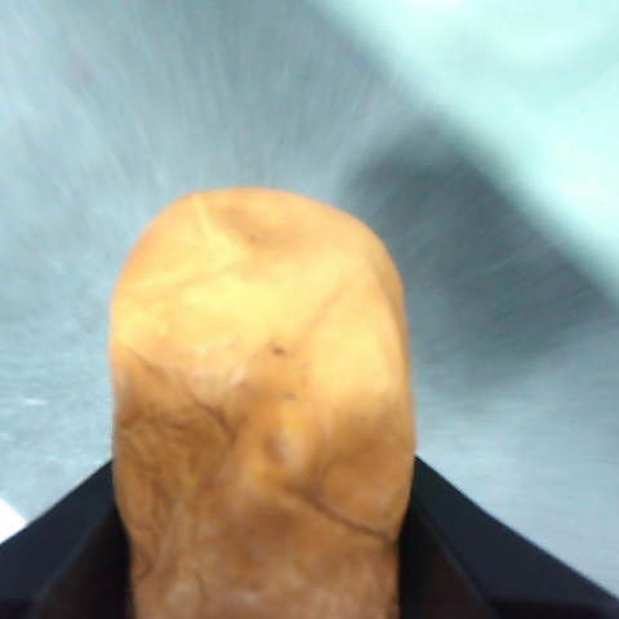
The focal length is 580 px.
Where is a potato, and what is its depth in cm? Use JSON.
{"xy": [263, 431], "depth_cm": 7.2}
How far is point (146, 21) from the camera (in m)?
0.204
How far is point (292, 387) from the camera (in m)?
0.075
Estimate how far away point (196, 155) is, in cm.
20.9
